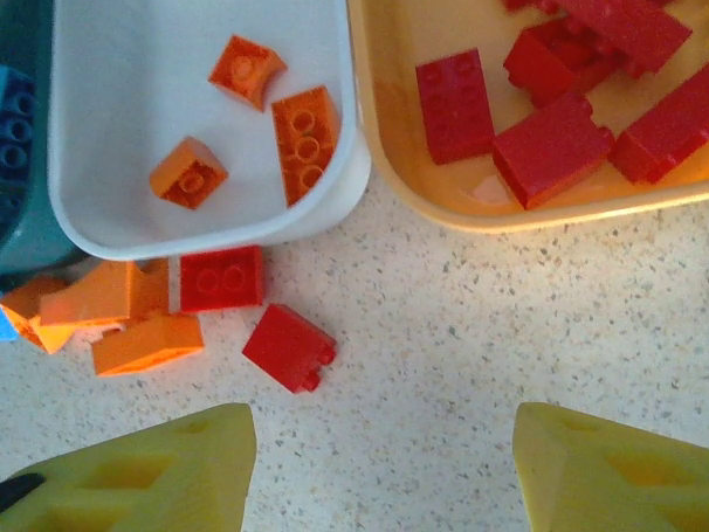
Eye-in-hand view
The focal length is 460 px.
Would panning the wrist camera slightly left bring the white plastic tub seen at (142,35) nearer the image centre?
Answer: Yes.
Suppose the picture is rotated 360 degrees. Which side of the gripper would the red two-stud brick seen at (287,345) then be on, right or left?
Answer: Left.
